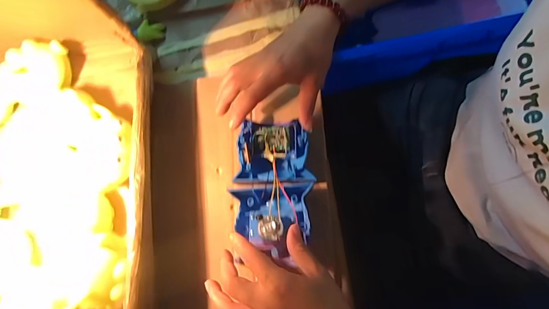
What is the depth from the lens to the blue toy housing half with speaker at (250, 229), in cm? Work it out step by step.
Opposite edges: (288, 182), (288, 268)
True size parallel to the image plane: about 9.5 cm
Size in pixels = 268 - 182 = 86 px
Focal length: about 310 px
Distance = focal length * true size / size in pixels = 310 * 9.5 / 86 = 34.2 cm
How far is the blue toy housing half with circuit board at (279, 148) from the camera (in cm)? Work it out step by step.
Opposite edges: (233, 178), (315, 178)
True size parallel to the image plane: about 9.5 cm
Size in pixels = 315 - 233 = 82 px
Distance = focal length * true size / size in pixels = 310 * 9.5 / 82 = 35.9 cm
